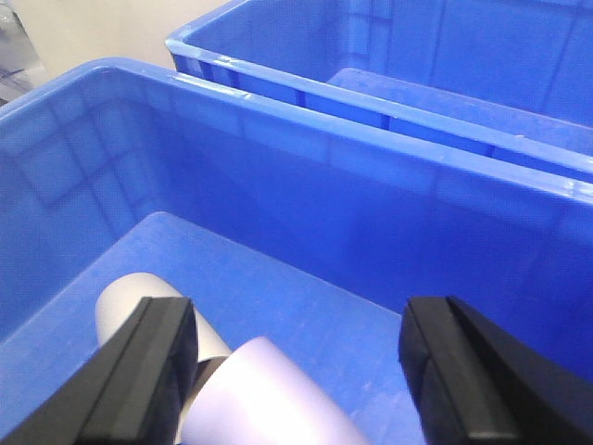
Q: Of the spot at (x=364, y=140) and the spot at (x=82, y=347), which sits deeper in the scene?
A: That's the spot at (x=82, y=347).
Q: What's the camera-distance offset of the spot at (x=490, y=18) beyond the spot at (x=394, y=388)? (Unit: metres)
A: The spot at (x=490, y=18) is 0.192 meters farther back.
Q: Could you estimate how far the spot at (x=358, y=50) is from the camera? (Unit: metres)
A: Depth: 0.627 meters.
Q: Estimate the true distance between the spot at (x=396, y=208) and the spot at (x=82, y=347). (Unit: metres)
A: About 0.261 meters, straight-line.
Q: The spot at (x=265, y=69) vs the spot at (x=396, y=208): how much deeper into the scene is the first? (Unit: metres)
A: Around 0.057 meters, I think.
Q: Say how far the spot at (x=490, y=18) is from the spot at (x=358, y=50). (Unit: metres)
A: Around 0.174 meters, point to point.
